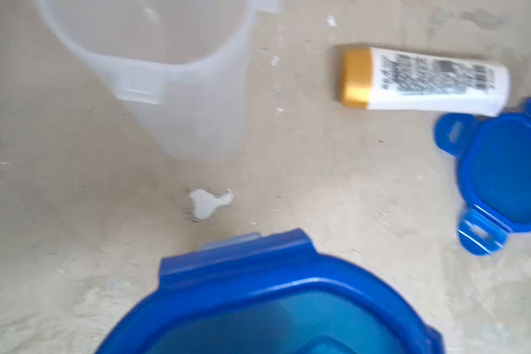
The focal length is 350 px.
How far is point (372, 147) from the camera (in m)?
0.27
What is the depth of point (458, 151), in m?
0.27
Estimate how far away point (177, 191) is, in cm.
25.2
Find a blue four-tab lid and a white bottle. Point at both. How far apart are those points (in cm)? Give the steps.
Blue four-tab lid: pixel (519, 193), depth ≈ 26.4 cm
White bottle: pixel (384, 78), depth ≈ 24.6 cm
Offset across the image ≈ 13.1 cm
Depth offset = 26.4 - 24.6 = 1.8 cm
Distance = √(offset across the image² + depth offset²) = √(13.1² + 1.8²) = 13.2 cm
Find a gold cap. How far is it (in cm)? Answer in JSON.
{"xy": [357, 56], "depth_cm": 24.9}
